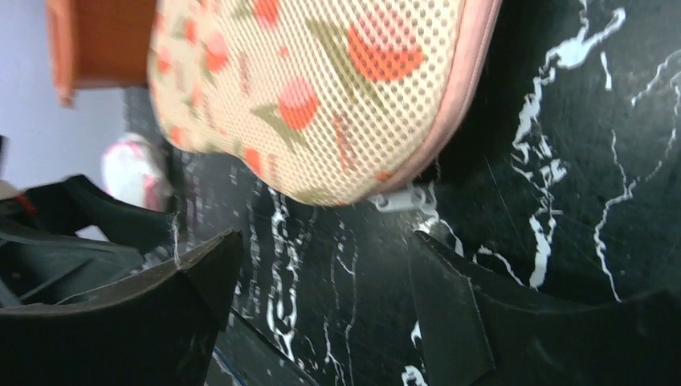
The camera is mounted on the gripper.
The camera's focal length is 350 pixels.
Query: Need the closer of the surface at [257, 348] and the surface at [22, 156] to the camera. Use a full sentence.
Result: Of the surface at [257, 348] and the surface at [22, 156], the camera is closer to the surface at [257, 348].
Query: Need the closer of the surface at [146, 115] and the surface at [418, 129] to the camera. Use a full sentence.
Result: Of the surface at [146, 115] and the surface at [418, 129], the camera is closer to the surface at [418, 129].
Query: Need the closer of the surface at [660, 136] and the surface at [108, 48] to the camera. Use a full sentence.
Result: Of the surface at [660, 136] and the surface at [108, 48], the camera is closer to the surface at [660, 136].
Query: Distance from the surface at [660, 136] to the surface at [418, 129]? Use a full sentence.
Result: The distance of the surface at [418, 129] from the surface at [660, 136] is about 6.8cm.
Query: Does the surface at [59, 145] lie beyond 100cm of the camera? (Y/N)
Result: N
